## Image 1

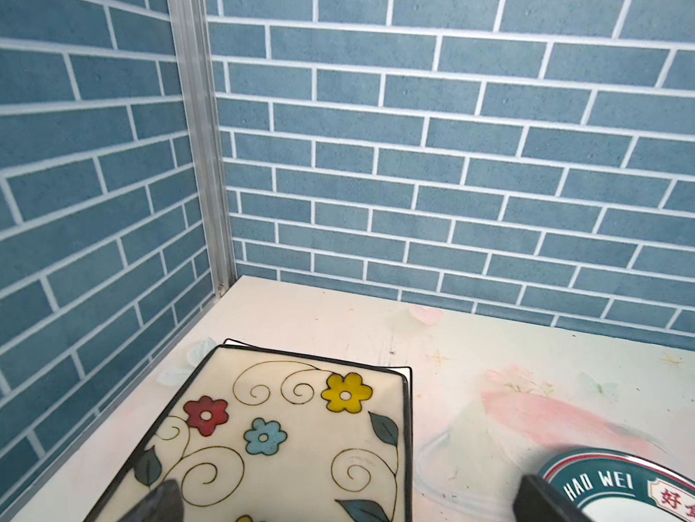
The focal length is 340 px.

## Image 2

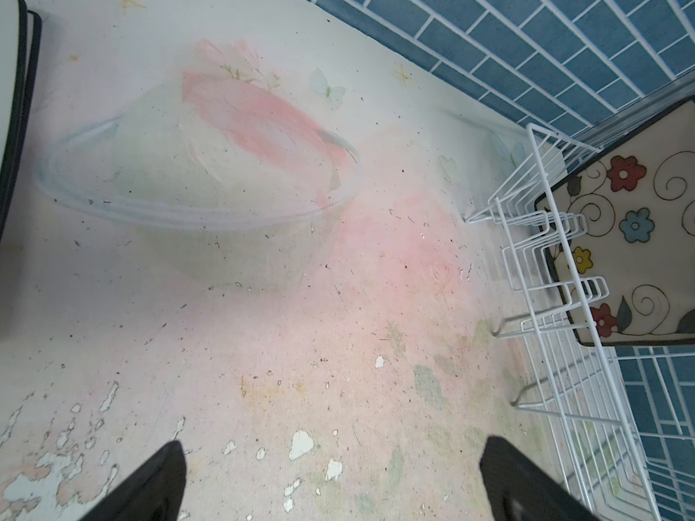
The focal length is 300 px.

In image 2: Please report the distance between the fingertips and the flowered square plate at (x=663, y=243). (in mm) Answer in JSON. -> {"value_mm": 448}
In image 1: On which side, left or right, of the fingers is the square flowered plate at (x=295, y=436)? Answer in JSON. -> {"value": "left"}
